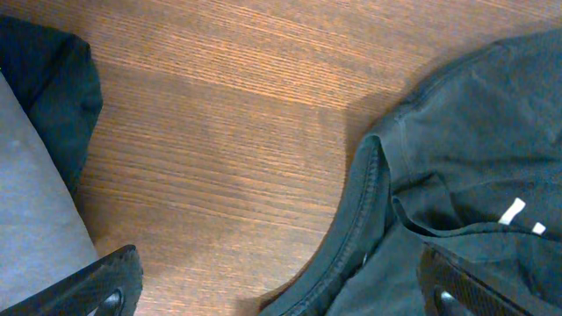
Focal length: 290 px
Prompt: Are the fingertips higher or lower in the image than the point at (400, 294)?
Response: The fingertips are higher in the image.

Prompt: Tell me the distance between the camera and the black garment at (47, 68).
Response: Looks like 16.9 cm.

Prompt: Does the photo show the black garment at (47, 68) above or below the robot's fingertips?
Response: The black garment at (47, 68) appears above the robot's fingertips in the photo.

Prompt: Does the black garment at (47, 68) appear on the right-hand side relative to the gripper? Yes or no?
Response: No.

